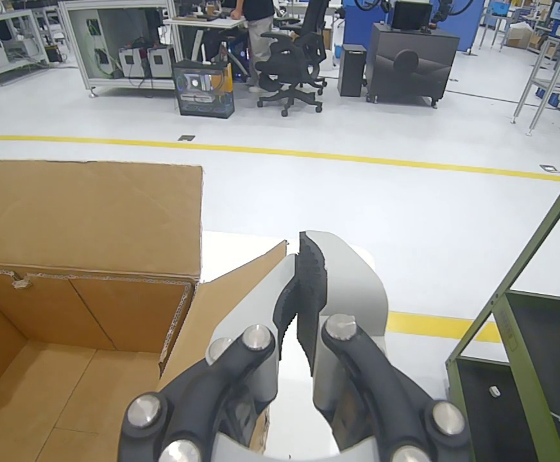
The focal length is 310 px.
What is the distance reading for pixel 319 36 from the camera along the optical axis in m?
2.825

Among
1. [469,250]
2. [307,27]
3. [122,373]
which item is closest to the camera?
[122,373]

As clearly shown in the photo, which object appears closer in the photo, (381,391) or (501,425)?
(381,391)

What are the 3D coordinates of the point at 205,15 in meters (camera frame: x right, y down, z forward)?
(-0.691, -1.969, 2.979)

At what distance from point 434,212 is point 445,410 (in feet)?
6.219

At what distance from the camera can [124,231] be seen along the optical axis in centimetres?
33.5

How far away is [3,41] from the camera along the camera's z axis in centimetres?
406.3

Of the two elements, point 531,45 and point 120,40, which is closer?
point 120,40

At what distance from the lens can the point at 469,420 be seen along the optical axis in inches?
29.88

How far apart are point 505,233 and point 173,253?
1.856 metres

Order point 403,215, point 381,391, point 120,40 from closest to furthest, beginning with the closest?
point 381,391 → point 403,215 → point 120,40

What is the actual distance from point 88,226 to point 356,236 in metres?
1.388

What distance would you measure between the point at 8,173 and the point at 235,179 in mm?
1742

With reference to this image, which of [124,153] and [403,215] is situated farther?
[124,153]

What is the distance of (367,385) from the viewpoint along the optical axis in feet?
0.231

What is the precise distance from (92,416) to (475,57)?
6760 mm

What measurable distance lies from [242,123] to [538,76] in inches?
173.25

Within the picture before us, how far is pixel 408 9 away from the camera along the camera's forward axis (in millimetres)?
2950

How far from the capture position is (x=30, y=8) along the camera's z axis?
399.6cm

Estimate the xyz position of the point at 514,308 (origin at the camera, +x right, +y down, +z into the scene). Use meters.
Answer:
(0.562, 0.187, 0.675)

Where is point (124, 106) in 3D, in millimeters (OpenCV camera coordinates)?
(-1519, -1194, 3176)

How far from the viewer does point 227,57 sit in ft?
10.722

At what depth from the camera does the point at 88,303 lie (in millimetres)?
364
